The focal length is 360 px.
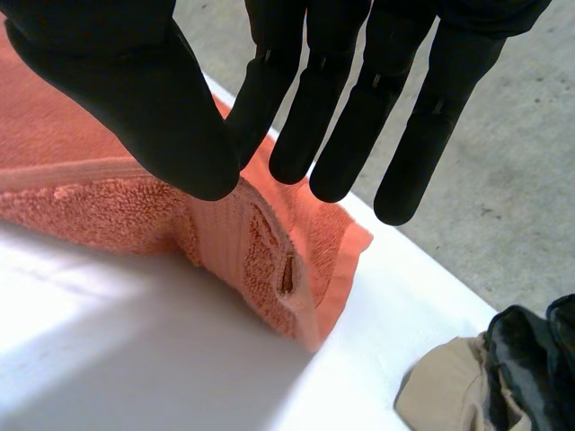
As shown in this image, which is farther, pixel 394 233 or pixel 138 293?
pixel 394 233

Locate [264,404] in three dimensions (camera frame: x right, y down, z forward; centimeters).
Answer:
(-0.9, 8.6, 15.7)

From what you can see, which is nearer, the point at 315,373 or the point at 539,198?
the point at 315,373

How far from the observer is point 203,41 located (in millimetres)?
684

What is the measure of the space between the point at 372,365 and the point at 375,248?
8.71 inches

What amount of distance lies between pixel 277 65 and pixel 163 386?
0.424 ft

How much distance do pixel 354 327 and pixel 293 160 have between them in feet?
0.539

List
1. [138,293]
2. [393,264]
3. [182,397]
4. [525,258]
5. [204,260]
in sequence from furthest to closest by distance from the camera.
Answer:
1. [525,258]
2. [393,264]
3. [204,260]
4. [138,293]
5. [182,397]

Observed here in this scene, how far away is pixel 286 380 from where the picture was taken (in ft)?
0.577

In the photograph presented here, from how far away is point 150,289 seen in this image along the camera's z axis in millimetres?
170

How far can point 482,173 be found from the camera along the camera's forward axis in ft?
1.715

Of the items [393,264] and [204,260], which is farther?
[393,264]

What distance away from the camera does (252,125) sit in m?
0.128

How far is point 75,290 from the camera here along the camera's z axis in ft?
0.484

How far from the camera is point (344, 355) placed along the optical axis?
0.220 metres

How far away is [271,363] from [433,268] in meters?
0.401

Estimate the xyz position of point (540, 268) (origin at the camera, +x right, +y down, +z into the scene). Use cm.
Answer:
(37.3, 8.2, 51.0)

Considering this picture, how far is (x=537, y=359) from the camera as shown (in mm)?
237

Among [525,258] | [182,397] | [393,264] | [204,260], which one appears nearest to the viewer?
[182,397]

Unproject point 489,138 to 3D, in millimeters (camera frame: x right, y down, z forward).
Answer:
(299, -108, 512)

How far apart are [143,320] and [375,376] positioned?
146mm

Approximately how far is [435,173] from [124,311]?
20.08 inches

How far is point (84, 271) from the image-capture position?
158 millimetres
